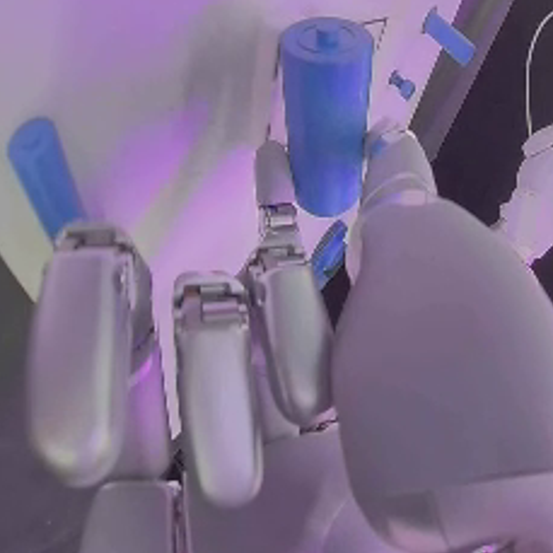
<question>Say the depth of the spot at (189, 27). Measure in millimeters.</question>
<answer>around 94 mm</answer>
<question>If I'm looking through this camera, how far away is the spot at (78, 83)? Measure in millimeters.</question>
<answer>around 80 mm</answer>
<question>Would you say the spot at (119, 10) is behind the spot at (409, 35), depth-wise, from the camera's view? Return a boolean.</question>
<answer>false</answer>
